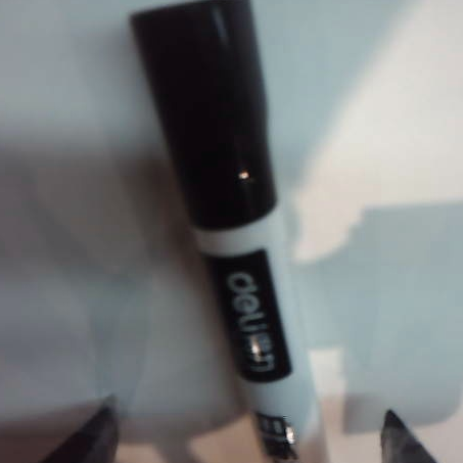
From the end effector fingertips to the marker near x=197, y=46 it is 7cm.
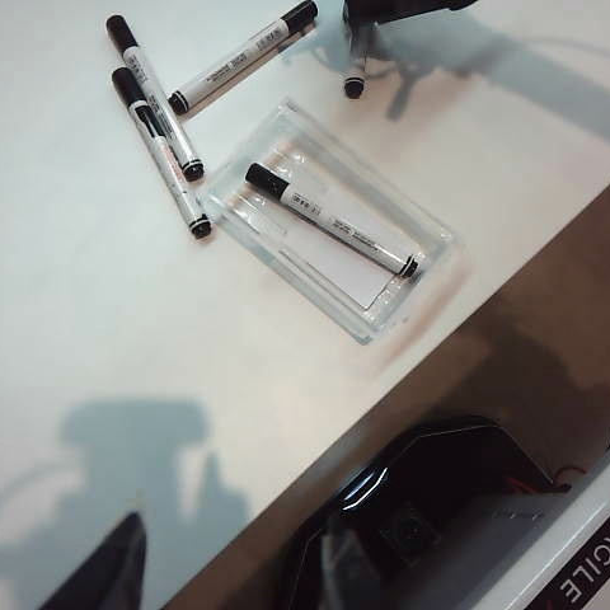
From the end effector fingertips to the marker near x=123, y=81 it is 42cm.
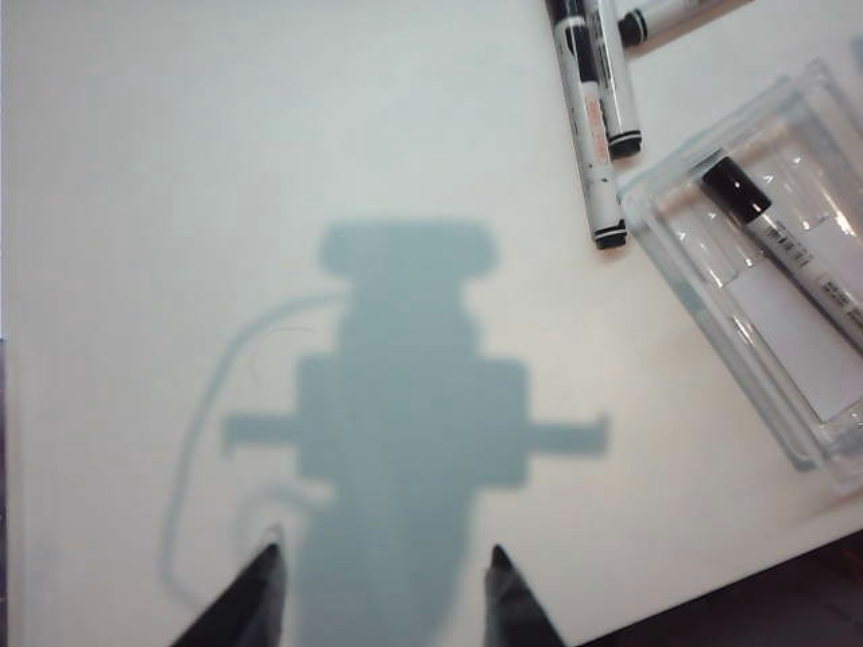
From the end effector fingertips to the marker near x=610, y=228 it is 24cm.
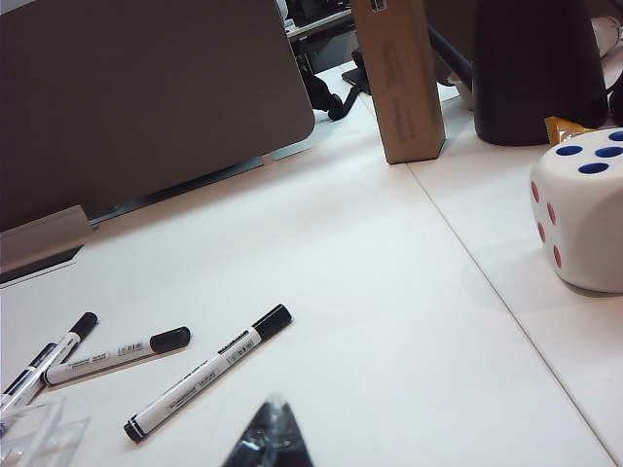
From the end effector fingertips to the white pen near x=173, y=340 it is 32cm.
